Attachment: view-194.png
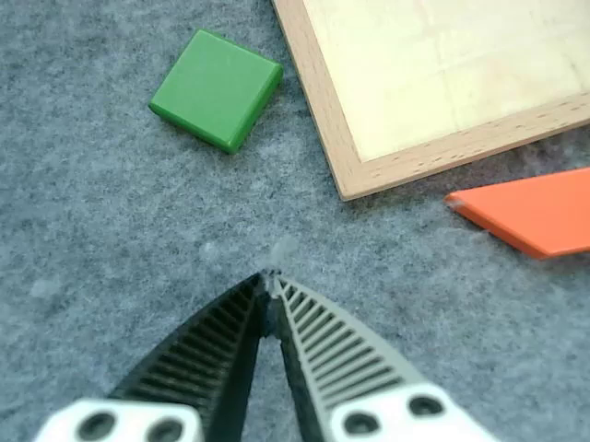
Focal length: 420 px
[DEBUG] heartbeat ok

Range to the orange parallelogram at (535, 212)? Its depth is about 12.8 centimetres.
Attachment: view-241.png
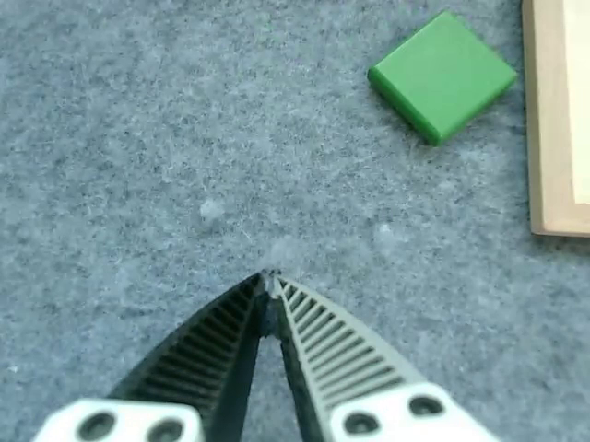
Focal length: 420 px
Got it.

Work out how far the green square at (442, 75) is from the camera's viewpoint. 13.9 centimetres or so.
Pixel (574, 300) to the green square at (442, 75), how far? Around 8.3 centimetres, point to point.
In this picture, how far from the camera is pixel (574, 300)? That's 13.2 centimetres.
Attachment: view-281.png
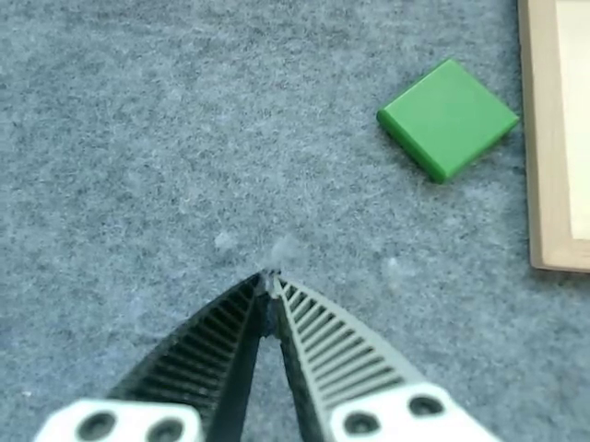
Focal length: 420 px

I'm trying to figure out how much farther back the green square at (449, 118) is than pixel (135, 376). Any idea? Depth difference is 6.0 centimetres.
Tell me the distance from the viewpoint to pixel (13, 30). It's about 18.6 centimetres away.
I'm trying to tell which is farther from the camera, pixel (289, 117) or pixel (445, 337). Pixel (289, 117), I'd say.
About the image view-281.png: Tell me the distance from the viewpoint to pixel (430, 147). Around 14.5 centimetres.
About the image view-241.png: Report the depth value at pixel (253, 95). 15.4 centimetres or so.
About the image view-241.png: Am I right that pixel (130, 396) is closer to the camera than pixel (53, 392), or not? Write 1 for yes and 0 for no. 1
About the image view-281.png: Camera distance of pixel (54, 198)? Roughly 16.5 centimetres from the viewpoint.
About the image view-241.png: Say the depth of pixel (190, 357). I'd say 9.3 centimetres.
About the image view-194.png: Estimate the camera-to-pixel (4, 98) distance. 16.2 centimetres or so.
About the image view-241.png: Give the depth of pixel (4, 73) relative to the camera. Approximately 16.5 centimetres.
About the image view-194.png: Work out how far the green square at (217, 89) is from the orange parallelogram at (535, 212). About 11.0 centimetres apart.
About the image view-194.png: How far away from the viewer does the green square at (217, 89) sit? The camera is 14.4 centimetres from the green square at (217, 89).
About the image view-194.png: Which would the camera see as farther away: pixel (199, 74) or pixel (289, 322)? The farther one is pixel (199, 74).
